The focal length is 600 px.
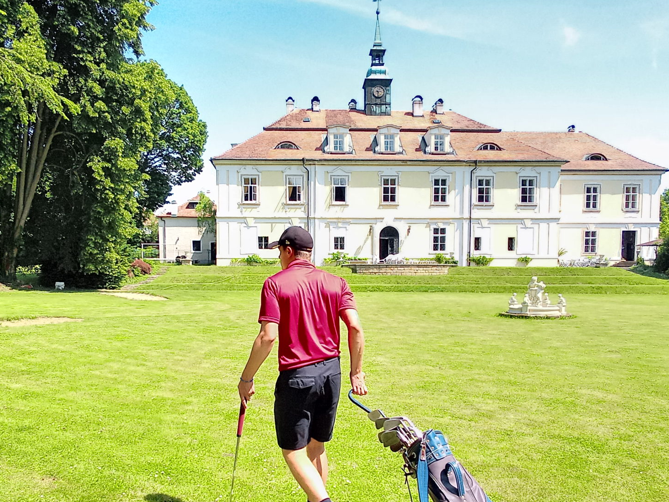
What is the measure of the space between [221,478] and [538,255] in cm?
4644

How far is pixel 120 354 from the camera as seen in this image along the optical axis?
10.8m

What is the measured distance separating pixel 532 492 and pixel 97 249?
25.6 m

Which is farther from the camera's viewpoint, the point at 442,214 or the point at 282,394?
the point at 442,214

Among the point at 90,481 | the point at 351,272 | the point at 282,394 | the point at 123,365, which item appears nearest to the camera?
the point at 282,394

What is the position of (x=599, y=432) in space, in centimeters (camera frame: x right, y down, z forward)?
(299, 207, 678)

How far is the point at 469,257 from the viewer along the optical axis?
4755 centimetres

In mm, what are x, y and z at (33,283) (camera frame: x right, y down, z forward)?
(-14362, 1627, 28350)

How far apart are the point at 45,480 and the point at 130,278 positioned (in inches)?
1185

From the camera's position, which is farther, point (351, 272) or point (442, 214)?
point (442, 214)

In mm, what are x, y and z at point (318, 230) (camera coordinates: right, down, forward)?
(-1303, -1445, 47181)

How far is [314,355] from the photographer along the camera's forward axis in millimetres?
3972

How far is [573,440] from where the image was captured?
6454 millimetres

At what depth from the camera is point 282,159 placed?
1853 inches

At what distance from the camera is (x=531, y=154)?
160 feet

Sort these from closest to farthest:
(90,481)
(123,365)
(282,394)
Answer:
(282,394) < (90,481) < (123,365)

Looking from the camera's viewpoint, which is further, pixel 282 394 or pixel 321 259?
pixel 321 259

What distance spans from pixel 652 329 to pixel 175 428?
48.4 ft

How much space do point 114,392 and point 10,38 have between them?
19575 millimetres

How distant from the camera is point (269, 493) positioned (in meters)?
4.94

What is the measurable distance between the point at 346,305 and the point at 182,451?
2.78 meters

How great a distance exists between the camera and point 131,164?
2638cm

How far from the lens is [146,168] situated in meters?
49.8
